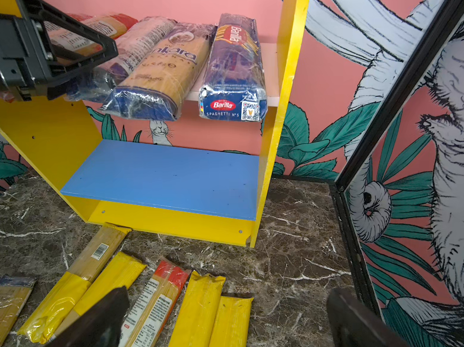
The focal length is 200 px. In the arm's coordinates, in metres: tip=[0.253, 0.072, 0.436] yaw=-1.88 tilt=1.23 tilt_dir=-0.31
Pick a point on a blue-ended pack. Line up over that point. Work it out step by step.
Blue-ended pack: at (233, 92)
Going straight down, the gripper lands: below the picture
Error right in the picture ≈ 0.006 m
Error up in the picture ≈ 0.171 m
Picture right, in the arm's axes = (cos(yaw), sin(yaw)) = (cos(-1.88), sin(-1.88)) = (-0.304, -0.953)
Picture up, in the arm's axes = (-sin(yaw), cos(yaw)) = (0.953, -0.304)
Move = error right · picture right + error up · picture up = 0.006 · (-0.304, -0.953) + 0.171 · (0.953, -0.304) = (0.161, -0.058) m
Target = tip + move = (0.253, 0.072) + (0.161, -0.058) = (0.414, 0.014) m
Length of the move = √(0.161² + (-0.058)²) = 0.171 m
Lined up before moving (within 0.02 m)? 0.171 ≥ 0.02, so no
